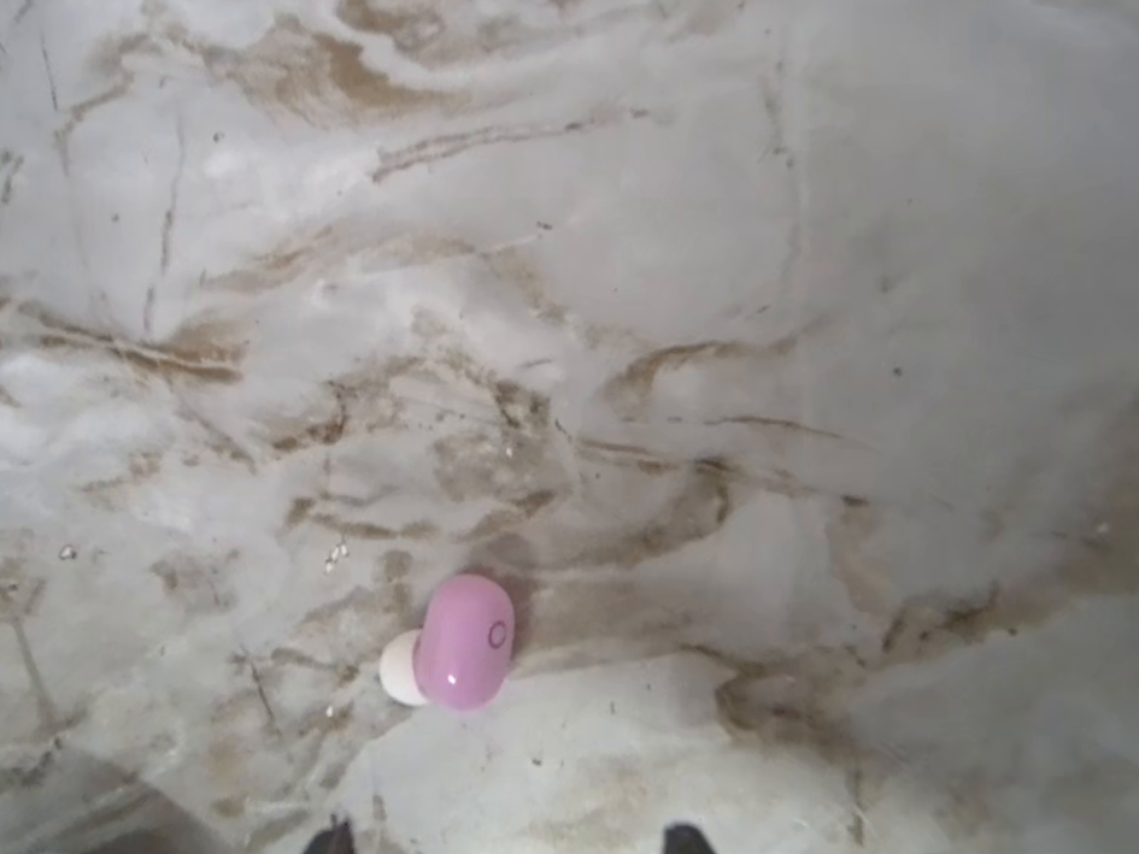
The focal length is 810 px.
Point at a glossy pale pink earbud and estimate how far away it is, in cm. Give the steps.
Location: (440, 663)
Opposite edges: (413, 704), (505, 594)
Size in the image = sqrt((505 - 413)^2 + (704 - 594)^2) = 143 px
Actual size ≈ 2.5 cm
Depth = focal length * actual size / size in the image = 810 * 2.5 / 143 = 14.2 cm
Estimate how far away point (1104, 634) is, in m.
0.122
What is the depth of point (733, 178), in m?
0.140
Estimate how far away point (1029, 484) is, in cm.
12.6
